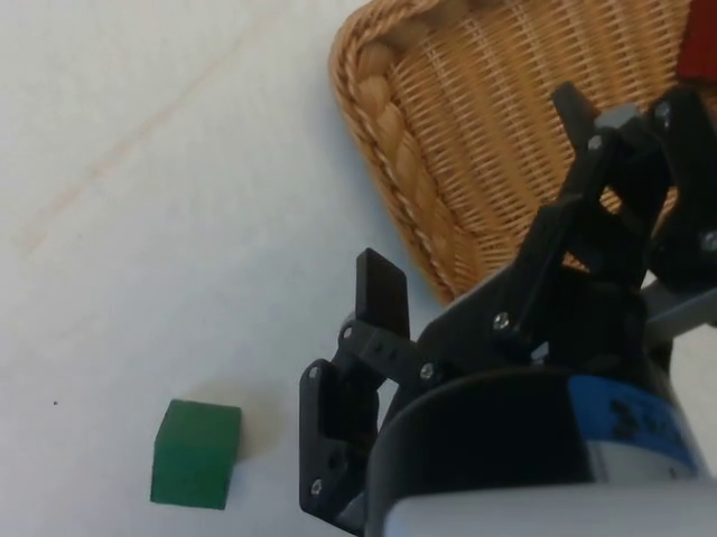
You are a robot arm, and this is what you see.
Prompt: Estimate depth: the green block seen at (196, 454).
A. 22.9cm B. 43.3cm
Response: B

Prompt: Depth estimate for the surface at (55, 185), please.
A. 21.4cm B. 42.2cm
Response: B

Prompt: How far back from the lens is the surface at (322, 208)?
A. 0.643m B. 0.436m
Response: B

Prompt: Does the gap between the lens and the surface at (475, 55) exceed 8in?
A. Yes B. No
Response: A

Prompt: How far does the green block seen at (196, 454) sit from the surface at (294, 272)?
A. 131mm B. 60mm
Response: A

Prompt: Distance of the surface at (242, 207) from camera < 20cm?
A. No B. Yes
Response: A

